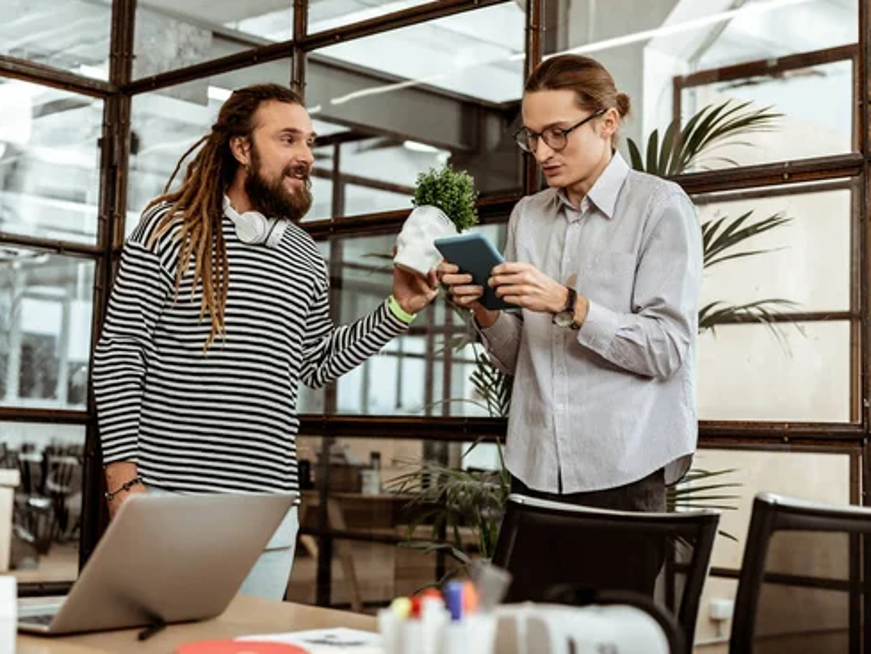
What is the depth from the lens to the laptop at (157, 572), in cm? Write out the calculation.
Edge pixels: (20, 629), (292, 497)
True size across the view ≈ 37.2 cm
Size in the image = √((292 - 20)² + (629 - 497)²) = 302 px
Focal length ≈ 1300 px
Depth = focal length × true size / size in the image = 1300 × 37.2 / 302 = 160.1 cm
